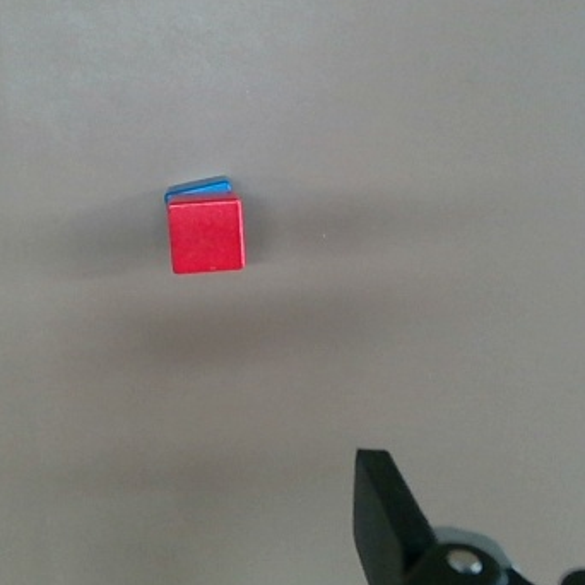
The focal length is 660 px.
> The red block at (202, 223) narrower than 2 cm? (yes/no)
No
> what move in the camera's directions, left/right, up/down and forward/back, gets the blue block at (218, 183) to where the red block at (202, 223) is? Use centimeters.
1.1 cm left / 2.9 cm down / 4.7 cm back
